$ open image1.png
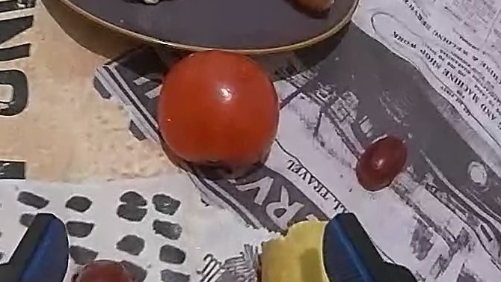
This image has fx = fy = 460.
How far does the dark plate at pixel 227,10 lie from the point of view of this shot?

Somewhere near 24.0 centimeters.

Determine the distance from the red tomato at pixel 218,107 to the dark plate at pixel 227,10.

Somewhere around 8.8 centimeters.

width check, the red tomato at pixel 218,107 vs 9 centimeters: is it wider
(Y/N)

N

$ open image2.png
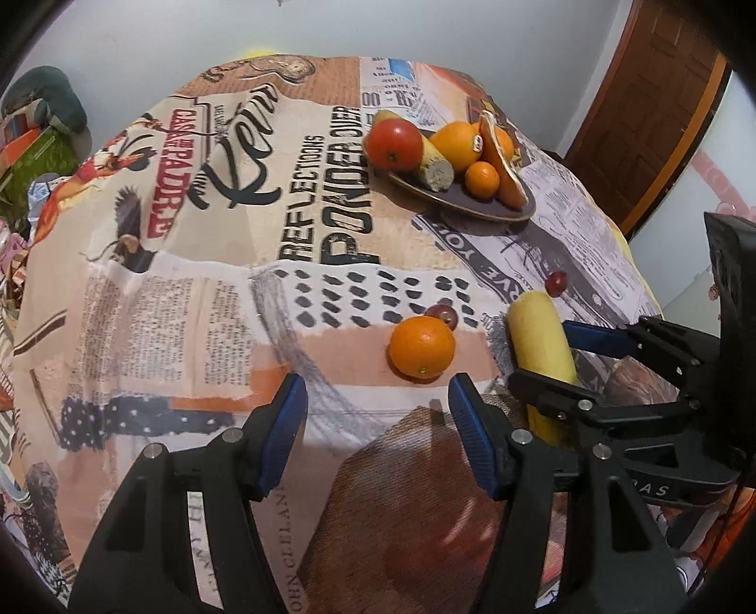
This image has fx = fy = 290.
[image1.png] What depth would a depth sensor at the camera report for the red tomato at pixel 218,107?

The depth is 16.8 centimeters.

